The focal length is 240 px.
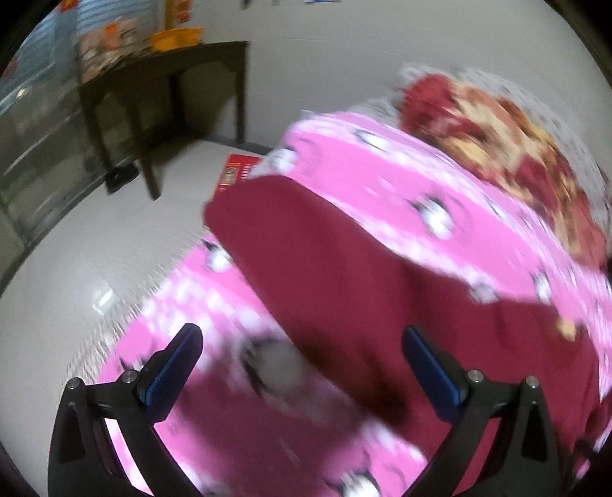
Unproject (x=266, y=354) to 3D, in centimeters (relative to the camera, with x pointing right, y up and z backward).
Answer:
(-2.7, -7.4, -16.3)

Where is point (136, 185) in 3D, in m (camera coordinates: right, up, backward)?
(-1.112, 0.474, -1.233)

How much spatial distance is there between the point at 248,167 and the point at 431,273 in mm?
878

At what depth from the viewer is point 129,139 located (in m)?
1.269

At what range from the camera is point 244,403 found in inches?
5.54

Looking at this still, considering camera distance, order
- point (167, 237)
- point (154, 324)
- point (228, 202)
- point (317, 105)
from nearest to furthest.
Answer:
point (154, 324) → point (228, 202) → point (167, 237) → point (317, 105)

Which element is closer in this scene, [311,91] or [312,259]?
[312,259]

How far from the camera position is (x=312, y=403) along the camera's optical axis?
14.7cm

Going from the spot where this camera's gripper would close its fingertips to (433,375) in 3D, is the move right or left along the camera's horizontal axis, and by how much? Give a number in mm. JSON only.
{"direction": "right", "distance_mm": 51}

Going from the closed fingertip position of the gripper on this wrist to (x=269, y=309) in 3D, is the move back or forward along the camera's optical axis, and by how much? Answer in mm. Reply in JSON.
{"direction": "forward", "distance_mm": 50}

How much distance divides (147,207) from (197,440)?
1.369 m

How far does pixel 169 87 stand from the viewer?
133.9cm

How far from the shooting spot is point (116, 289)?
81.7cm

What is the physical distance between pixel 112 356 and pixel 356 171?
30.1 cm

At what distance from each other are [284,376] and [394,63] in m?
1.239

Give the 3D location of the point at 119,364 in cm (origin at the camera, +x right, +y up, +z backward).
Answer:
(-14.7, -8.7, -13.1)

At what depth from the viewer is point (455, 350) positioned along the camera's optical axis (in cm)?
17.0

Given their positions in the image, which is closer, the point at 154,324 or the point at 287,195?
the point at 154,324

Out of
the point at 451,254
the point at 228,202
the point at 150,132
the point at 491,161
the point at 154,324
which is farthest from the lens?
the point at 150,132

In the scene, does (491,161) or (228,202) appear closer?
(228,202)

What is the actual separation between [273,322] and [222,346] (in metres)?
0.044

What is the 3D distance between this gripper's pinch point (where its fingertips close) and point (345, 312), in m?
0.052

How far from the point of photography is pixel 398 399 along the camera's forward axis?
0.139 metres

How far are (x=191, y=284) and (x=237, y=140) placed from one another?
65.74 inches

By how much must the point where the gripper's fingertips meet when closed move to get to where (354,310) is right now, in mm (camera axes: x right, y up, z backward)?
(39, -6, -39)

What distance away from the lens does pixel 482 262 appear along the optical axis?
20.2cm

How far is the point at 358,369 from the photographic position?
15.2 cm
